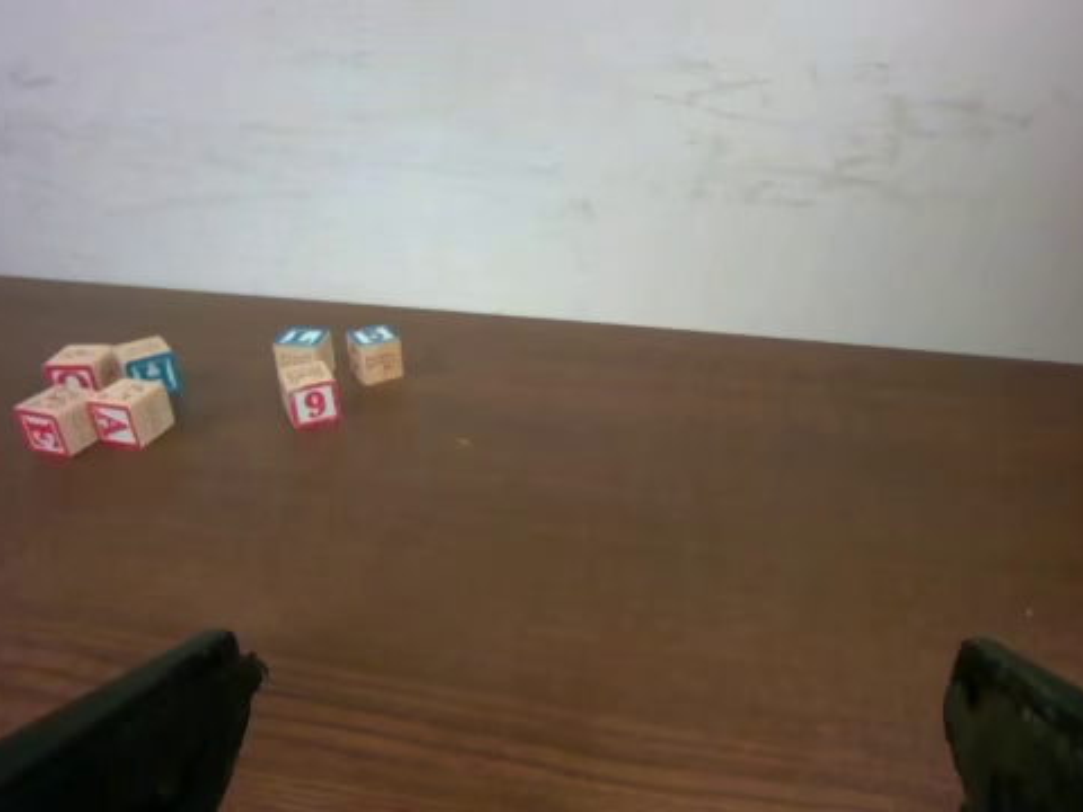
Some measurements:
The width across the beige block at (55, 425) works out to 3.9 centimetres.
The camera is separated from the beige block at (55, 425) by 41.7 centimetres.
